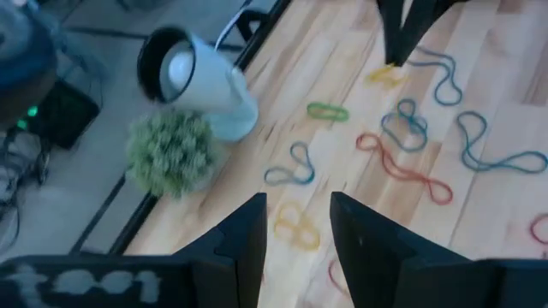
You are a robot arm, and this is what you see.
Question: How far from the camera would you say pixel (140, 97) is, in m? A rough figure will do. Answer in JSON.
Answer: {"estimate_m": 2.4}

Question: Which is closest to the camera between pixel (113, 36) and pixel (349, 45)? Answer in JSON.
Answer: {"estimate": "pixel (349, 45)"}

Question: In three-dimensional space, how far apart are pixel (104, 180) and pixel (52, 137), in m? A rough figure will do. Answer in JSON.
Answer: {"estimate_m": 0.8}

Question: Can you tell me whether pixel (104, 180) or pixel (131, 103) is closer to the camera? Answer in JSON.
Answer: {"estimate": "pixel (104, 180)"}

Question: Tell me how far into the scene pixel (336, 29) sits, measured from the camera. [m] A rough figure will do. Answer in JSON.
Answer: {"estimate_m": 0.5}

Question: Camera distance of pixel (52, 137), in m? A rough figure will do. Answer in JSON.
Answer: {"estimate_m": 2.4}

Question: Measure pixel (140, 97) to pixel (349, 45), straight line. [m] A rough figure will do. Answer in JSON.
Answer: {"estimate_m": 2.3}

